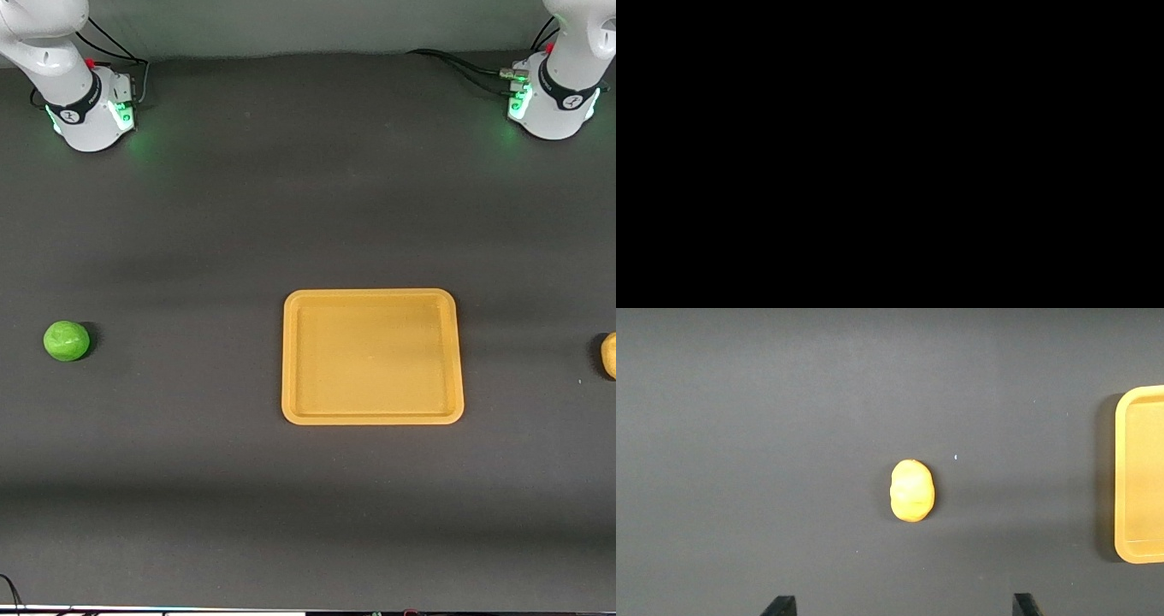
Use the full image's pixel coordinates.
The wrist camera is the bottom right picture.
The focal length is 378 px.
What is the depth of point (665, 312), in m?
0.55
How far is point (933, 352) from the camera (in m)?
0.55
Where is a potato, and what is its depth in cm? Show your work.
Position in the image: (912, 491)
Edges: (912, 459), (912, 522)
Apparent size = 522 - 459 = 63 px
True size ≈ 9.3 cm
Distance = focal length * true size / apparent size = 378 * 9.3 / 63 = 55.8 cm
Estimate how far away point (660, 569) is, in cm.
61.5
